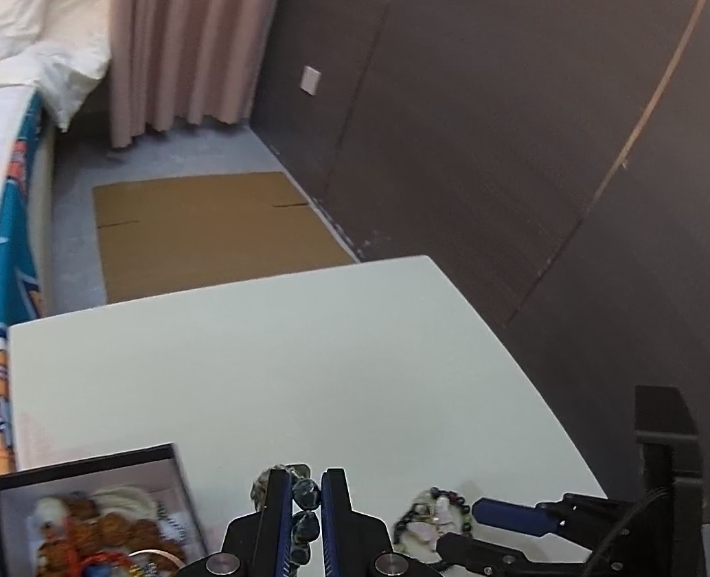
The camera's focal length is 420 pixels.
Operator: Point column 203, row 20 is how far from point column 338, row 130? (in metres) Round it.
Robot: About 0.69 m, straight-line.
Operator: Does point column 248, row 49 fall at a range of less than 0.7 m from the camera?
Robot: No
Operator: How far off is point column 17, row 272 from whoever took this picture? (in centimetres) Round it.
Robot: The camera is 36 cm from point column 17, row 272.
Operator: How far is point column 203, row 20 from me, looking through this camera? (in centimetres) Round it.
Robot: Depth: 125 cm.
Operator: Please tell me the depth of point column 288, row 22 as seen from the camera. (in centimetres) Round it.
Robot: Approximately 138 cm.
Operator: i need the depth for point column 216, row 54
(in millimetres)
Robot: Somewhere near 1382 mm.
